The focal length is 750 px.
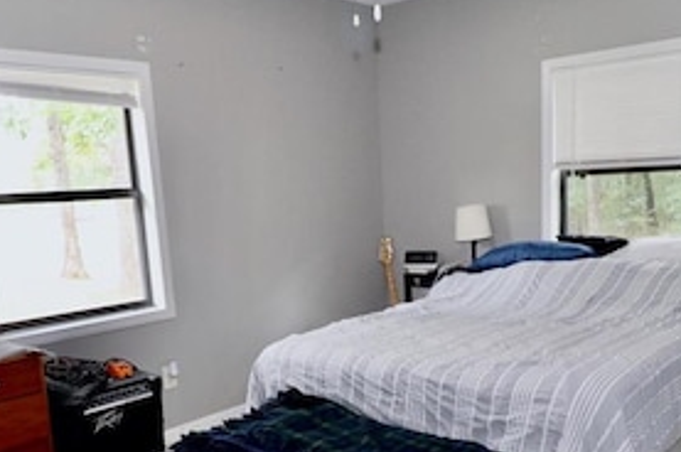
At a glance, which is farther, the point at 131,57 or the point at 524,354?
the point at 131,57

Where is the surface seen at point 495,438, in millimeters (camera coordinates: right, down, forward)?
(531, 732, 2491)

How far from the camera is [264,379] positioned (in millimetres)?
3176

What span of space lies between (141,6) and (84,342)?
5.83 feet

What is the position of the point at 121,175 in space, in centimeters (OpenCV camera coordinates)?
(-118, -25, 415)

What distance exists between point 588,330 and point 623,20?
6.62 feet

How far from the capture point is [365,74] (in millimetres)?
5447

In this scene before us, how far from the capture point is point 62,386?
323 centimetres

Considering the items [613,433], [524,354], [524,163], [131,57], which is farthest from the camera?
[524,163]

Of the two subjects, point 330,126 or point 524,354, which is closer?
point 524,354

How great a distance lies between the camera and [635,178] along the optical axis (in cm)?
443

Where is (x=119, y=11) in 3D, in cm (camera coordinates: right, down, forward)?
(-113, -107, 402)

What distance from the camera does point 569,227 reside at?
4700 mm

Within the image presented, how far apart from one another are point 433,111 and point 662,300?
221 centimetres

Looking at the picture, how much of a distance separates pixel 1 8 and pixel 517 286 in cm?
280

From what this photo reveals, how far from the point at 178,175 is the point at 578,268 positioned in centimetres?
223

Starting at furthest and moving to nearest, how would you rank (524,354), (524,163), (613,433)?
(524,163)
(524,354)
(613,433)

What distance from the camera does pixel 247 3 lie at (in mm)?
4644

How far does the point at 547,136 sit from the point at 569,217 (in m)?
0.51

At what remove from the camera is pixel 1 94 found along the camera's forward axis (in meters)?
3.62

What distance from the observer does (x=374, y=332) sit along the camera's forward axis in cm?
328

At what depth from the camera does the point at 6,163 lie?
3.69 meters

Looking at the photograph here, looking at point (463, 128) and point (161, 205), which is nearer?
point (161, 205)
